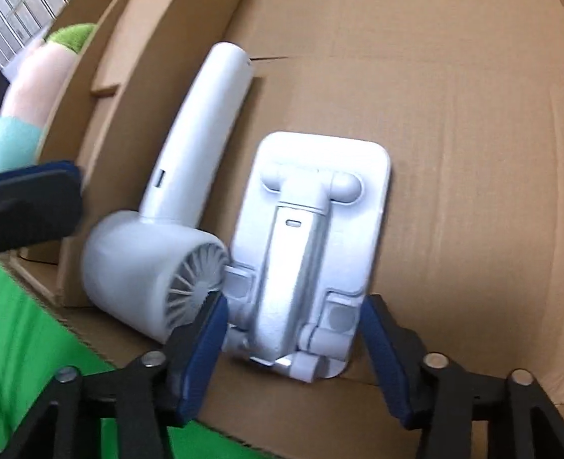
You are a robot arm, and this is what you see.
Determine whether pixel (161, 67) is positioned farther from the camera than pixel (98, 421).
yes
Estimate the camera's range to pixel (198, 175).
13.9 cm
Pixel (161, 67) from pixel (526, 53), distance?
21.0 cm
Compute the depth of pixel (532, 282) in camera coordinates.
10.2 cm
